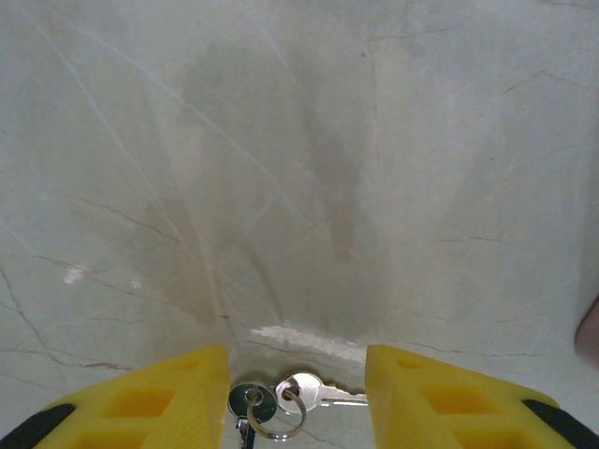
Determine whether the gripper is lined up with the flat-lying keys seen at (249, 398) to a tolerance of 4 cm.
yes
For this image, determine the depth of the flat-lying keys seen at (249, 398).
10.2 cm
